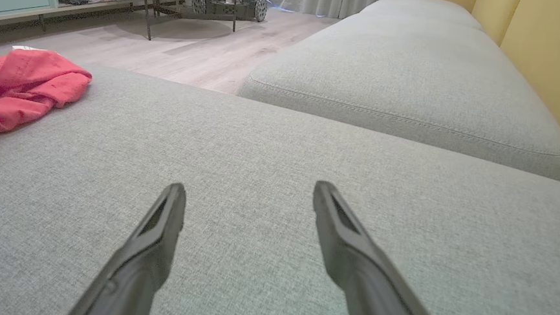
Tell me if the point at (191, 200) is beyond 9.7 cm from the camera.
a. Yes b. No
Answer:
a.
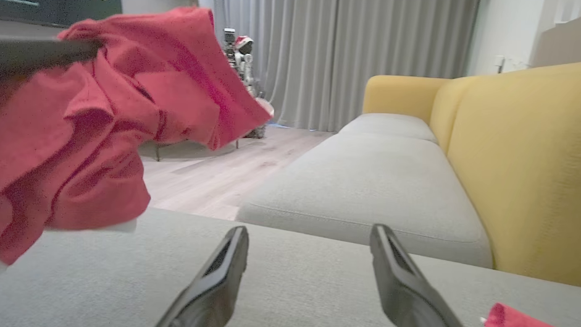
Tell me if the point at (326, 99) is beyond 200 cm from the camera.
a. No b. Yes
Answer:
b.
